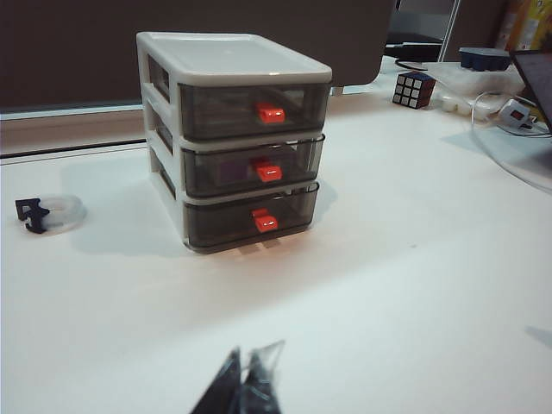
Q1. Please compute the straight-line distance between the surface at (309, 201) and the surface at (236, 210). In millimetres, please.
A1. Looks like 73 millimetres.

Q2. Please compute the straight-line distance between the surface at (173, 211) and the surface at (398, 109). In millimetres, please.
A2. Looks like 589 millimetres.

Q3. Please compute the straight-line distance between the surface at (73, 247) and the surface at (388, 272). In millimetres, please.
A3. Looks like 276 millimetres.

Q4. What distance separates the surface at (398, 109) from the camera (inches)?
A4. 32 inches from the camera.

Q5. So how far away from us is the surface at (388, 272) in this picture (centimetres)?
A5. Its depth is about 35 centimetres.

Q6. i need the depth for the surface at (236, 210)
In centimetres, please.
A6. It's about 34 centimetres away.

